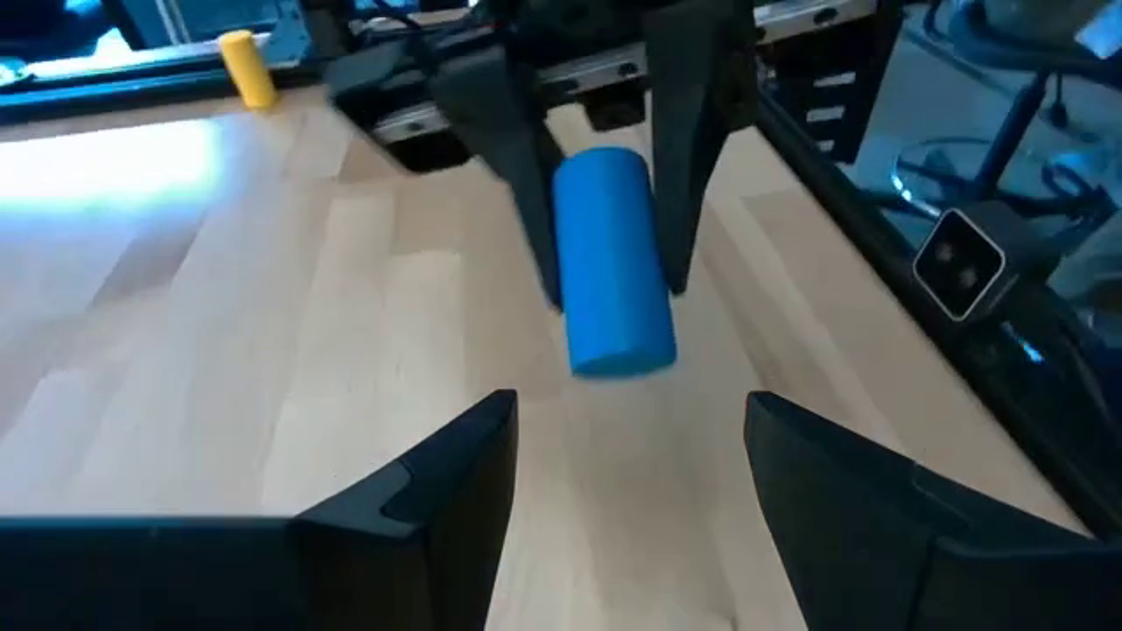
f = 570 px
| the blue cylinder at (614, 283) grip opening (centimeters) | 2.6 |
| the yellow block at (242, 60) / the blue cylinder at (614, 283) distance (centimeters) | 51.3 |
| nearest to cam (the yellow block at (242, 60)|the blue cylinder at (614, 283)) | blue cylinder |
